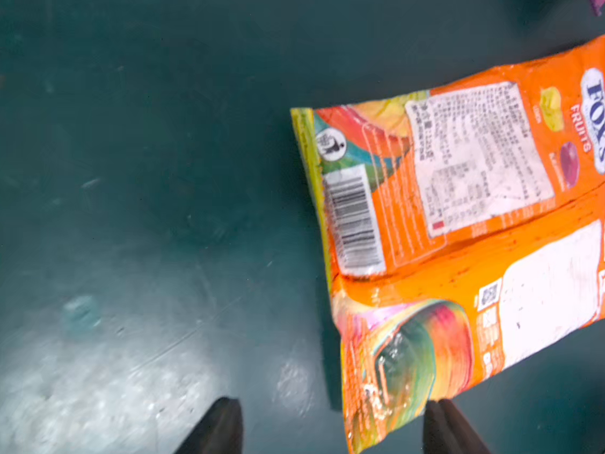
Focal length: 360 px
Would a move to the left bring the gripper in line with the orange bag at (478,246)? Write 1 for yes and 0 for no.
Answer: 0
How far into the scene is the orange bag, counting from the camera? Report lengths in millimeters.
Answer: 145
